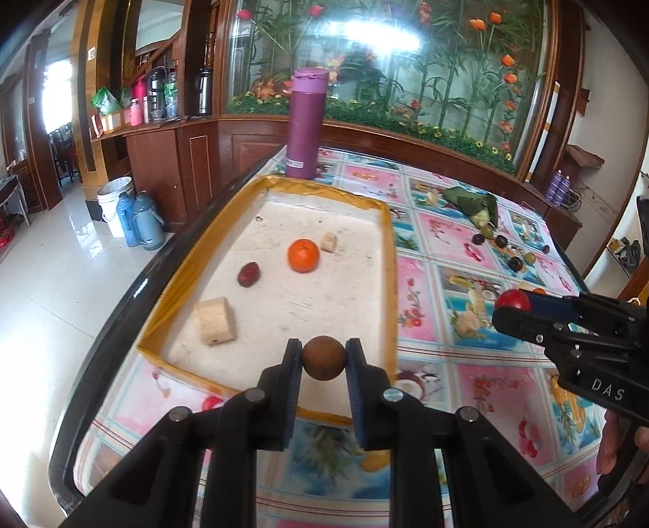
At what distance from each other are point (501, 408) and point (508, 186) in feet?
4.912

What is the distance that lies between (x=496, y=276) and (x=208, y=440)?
40.9cm

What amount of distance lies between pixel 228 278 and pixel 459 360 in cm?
25.4

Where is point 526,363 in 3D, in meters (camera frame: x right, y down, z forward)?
(0.244, 0.114, 0.214)

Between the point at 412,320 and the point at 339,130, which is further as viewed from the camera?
the point at 339,130

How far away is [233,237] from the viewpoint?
0.949ft

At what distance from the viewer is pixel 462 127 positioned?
112.4 cm

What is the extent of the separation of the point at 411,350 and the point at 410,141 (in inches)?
47.89

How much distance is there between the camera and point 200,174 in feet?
4.270

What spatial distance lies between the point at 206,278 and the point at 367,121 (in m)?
1.246

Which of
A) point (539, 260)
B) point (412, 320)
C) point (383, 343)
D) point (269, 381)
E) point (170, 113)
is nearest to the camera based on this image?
point (269, 381)

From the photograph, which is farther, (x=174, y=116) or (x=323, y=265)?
(x=174, y=116)

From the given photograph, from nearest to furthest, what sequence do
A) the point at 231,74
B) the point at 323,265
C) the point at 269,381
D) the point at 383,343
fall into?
1. the point at 269,381
2. the point at 383,343
3. the point at 323,265
4. the point at 231,74

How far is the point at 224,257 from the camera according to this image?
0.900ft

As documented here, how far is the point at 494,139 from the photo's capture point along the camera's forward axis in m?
1.110

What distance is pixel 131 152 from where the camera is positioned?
1.108 m

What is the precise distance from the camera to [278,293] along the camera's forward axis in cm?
25.0

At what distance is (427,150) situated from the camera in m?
1.158

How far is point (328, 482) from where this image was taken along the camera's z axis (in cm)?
12.3

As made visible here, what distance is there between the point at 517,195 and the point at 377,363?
158.5 centimetres

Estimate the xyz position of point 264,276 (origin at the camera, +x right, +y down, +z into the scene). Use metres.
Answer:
(-0.064, 0.013, 0.264)

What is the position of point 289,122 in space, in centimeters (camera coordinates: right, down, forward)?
(-6.3, -26.0, 41.1)

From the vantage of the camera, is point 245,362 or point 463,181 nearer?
point 245,362
